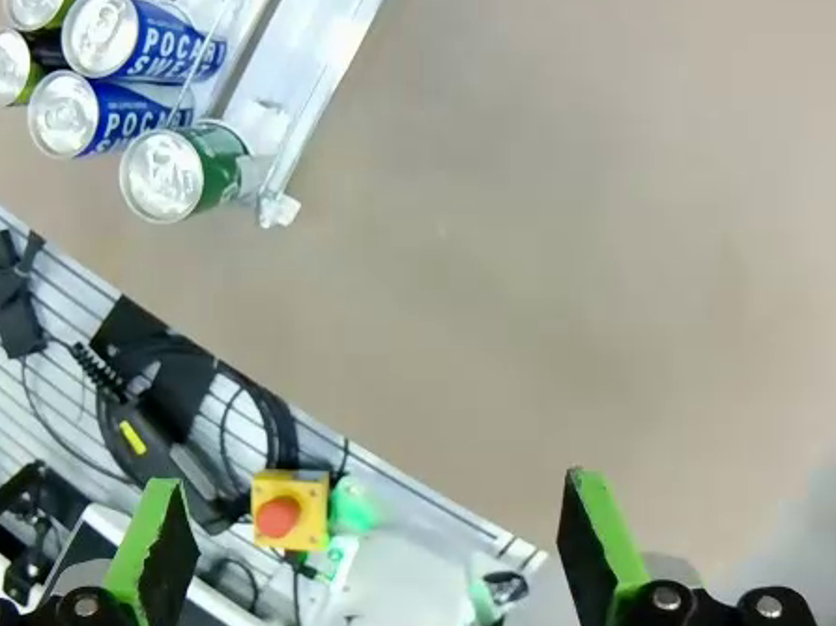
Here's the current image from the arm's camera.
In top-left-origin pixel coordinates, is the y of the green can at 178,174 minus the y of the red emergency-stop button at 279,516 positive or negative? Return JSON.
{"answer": "negative"}
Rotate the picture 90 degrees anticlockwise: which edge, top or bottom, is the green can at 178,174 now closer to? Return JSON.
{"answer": "bottom"}
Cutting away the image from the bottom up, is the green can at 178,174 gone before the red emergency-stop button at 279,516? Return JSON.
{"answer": "no"}
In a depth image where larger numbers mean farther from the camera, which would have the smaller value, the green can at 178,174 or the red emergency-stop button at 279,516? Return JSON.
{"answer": "the green can"}
